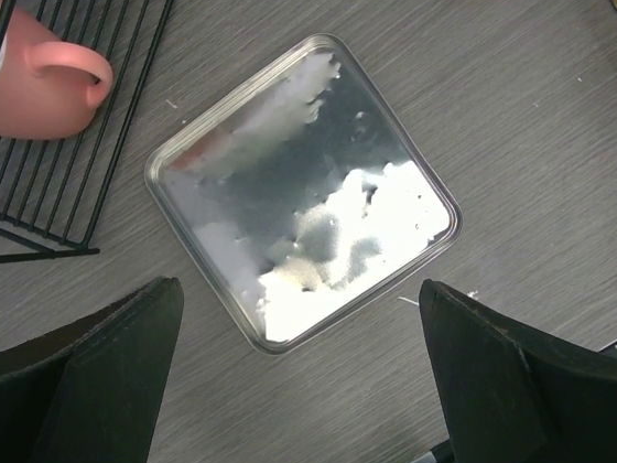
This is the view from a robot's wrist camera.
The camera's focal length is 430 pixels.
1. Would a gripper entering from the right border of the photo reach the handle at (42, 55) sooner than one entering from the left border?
no
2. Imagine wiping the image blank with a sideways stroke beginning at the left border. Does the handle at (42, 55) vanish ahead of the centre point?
yes
